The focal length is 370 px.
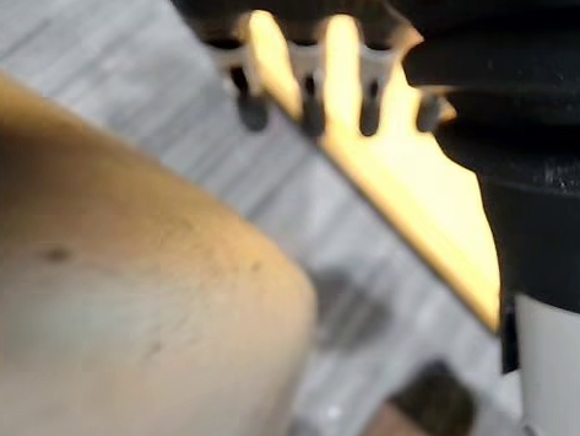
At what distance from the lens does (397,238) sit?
67.9cm

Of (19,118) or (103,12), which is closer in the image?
(19,118)

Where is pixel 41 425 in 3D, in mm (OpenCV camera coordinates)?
(-45, 37, 74)

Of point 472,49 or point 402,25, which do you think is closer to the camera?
point 472,49

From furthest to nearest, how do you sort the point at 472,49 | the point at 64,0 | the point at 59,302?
the point at 64,0 → the point at 59,302 → the point at 472,49

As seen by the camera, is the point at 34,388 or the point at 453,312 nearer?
the point at 34,388

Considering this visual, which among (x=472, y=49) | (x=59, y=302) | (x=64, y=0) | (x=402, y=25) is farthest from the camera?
(x=64, y=0)

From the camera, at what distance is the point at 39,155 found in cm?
9.9

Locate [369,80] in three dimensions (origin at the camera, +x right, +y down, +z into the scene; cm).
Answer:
(3.0, -5.2, 13.5)

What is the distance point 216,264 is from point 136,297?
2.7 cm

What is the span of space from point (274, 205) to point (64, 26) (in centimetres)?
36.5

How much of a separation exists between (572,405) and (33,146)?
0.449 ft

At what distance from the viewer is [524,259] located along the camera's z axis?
0.07m

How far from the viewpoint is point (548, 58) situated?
4.5cm

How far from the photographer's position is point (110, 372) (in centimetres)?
7.9

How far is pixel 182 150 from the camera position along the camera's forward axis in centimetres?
56.0

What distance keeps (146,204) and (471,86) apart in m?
0.09

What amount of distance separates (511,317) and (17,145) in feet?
0.41

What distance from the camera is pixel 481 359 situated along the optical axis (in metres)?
0.73

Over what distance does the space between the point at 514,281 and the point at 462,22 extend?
0.171 feet

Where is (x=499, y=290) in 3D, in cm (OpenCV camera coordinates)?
(5.0, 1.7, 8.5)

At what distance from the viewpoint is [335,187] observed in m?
0.64

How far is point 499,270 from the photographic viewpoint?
8.1 cm
